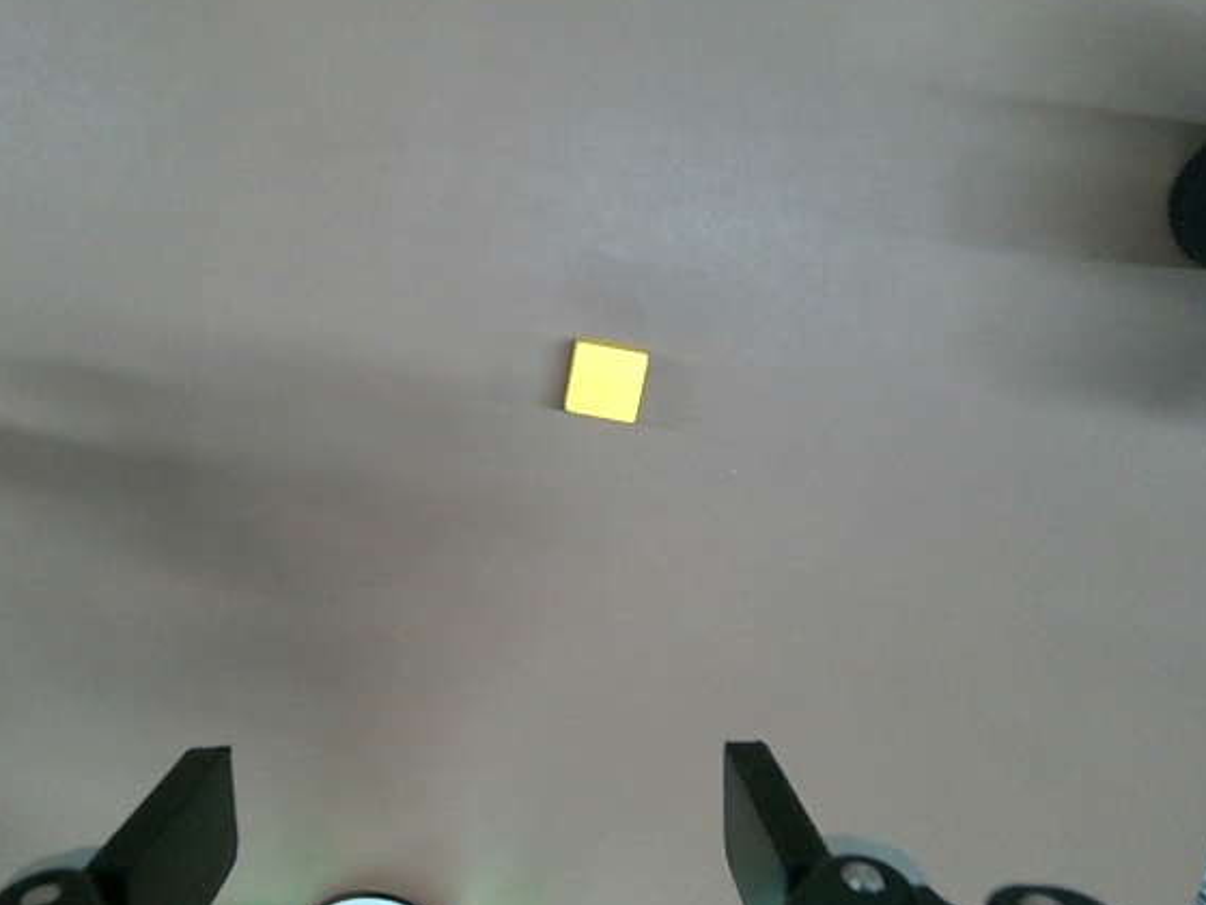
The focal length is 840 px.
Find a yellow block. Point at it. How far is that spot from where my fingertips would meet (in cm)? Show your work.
Where the fingertips would meet: at (480, 759), depth ≈ 16.4 cm
Yellow block: at (606, 384), depth ≈ 57.5 cm
Ahead = object depth - fingertip depth = 57.5 - 16.4 = 41.1 cm
Right of the fingertips ≈ 6.0 cm
Down from the fingertips ≈ -10.9 cm
Distance = sqrt(ahead^2 + right^2 + down^2) = sqrt(41.1^2 + 6.0^2 + (-10.9)^2) = 42.9 cm
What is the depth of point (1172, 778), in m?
0.672
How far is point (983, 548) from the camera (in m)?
0.636
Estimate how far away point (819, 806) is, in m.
0.690
